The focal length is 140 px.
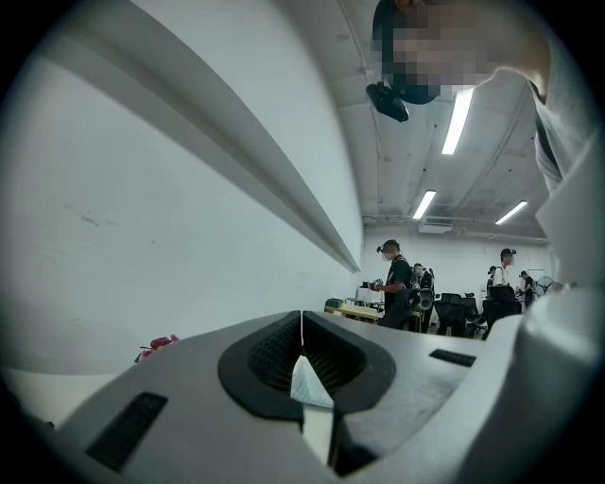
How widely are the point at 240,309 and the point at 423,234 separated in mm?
5104

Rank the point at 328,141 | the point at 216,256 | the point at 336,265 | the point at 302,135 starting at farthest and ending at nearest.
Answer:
the point at 336,265 → the point at 328,141 → the point at 302,135 → the point at 216,256

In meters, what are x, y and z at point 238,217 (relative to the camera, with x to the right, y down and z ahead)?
(-0.239, -0.093, 0.521)

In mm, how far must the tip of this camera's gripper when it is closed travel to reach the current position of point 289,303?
841

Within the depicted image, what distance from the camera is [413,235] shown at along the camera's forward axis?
3756mm

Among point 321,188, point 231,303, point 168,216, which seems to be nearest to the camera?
point 168,216

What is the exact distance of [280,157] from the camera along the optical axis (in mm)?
520

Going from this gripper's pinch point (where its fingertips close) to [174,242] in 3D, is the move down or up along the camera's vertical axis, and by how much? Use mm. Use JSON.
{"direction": "up", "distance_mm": 52}

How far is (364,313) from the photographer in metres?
1.350

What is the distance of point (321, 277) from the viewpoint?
4.598ft

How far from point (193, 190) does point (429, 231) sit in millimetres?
5082

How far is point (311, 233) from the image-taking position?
44.59 inches

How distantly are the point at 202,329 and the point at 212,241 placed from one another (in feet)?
0.992

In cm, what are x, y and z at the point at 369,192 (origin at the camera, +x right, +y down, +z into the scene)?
(153.4, -112.2, 294.7)

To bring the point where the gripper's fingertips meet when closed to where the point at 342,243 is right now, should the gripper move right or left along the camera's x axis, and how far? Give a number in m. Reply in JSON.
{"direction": "right", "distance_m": 0.465}

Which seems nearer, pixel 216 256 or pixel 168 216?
pixel 168 216

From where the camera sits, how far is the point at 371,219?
402.9cm

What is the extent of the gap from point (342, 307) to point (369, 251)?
315.6cm

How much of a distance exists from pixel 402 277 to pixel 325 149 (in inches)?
53.68

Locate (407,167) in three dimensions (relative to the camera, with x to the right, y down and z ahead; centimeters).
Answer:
(207.1, -144.3, 220.6)

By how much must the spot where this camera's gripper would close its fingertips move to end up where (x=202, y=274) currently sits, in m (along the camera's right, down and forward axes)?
(-0.322, 0.051, 0.290)

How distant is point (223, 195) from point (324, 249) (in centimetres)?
113.2

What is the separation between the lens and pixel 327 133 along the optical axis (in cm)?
98.6

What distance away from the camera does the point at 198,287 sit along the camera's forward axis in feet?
1.258

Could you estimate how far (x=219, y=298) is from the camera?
0.451 meters

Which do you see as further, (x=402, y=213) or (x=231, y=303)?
(x=402, y=213)

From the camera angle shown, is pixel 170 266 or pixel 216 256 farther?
pixel 216 256
